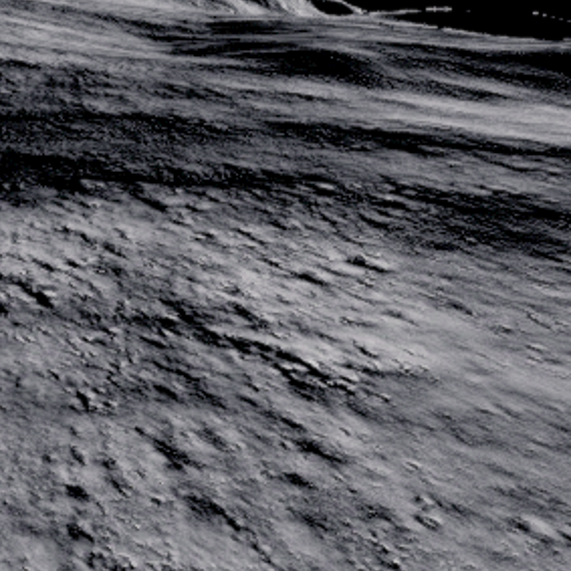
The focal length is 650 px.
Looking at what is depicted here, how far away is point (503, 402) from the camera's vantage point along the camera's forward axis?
16716mm

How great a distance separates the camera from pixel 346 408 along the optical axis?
50.3 feet

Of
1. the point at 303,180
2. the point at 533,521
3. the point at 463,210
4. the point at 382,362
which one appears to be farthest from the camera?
the point at 303,180

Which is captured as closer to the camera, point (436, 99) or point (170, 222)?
point (170, 222)

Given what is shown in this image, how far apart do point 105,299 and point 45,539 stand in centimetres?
1103

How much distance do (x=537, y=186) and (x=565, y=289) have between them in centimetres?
1506

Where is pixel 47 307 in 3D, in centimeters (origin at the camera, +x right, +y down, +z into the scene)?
(-739, 68, 1897)

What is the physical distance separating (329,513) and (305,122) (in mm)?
46435

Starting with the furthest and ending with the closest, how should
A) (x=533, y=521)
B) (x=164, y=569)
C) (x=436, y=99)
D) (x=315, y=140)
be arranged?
(x=436, y=99)
(x=315, y=140)
(x=533, y=521)
(x=164, y=569)

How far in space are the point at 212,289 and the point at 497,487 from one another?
11178 millimetres

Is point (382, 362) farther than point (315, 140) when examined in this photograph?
No

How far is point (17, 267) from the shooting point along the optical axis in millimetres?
22293

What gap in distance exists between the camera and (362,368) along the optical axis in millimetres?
17465

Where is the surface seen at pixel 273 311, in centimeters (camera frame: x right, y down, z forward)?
(-51, 82, 2045)

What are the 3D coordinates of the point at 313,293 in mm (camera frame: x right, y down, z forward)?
(768, 279, 22400)

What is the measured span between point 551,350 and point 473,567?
1070 centimetres

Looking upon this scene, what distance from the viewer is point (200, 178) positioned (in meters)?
36.9

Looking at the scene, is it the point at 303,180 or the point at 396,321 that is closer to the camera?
the point at 396,321

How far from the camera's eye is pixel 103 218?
28899 millimetres

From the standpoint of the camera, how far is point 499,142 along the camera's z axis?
166 ft

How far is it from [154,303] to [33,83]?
5040 cm

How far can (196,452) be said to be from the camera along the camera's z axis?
12782 millimetres

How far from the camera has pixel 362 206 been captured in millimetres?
33907
